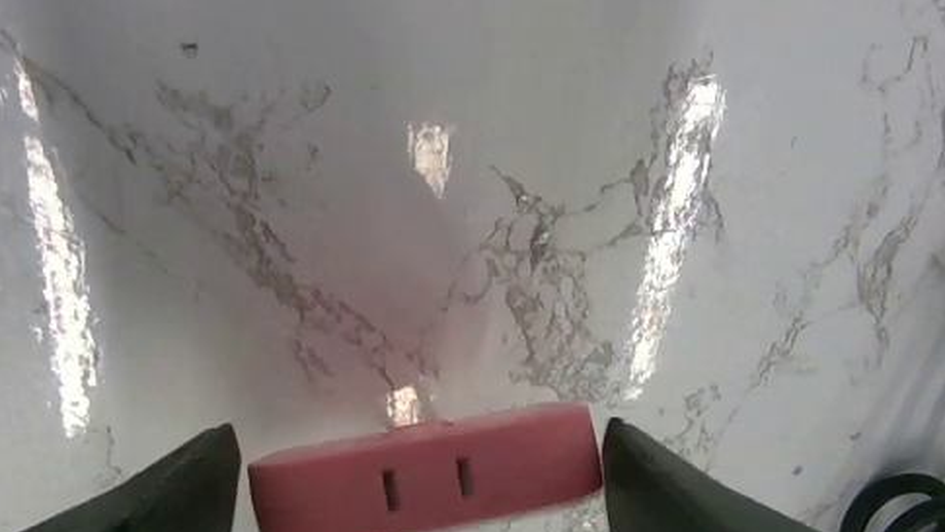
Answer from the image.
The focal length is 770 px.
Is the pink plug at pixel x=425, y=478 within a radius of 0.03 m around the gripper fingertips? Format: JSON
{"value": true}

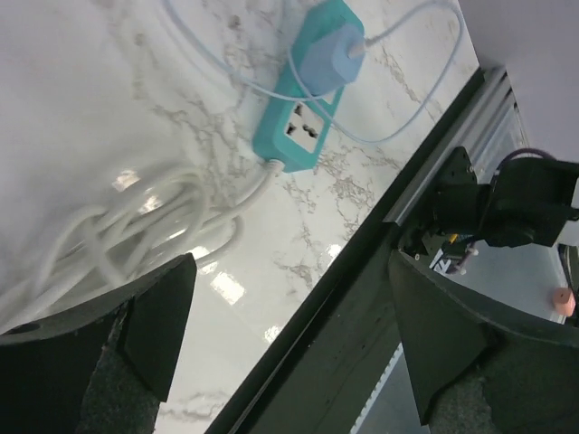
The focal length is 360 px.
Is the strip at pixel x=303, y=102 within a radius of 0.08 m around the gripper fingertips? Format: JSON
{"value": false}

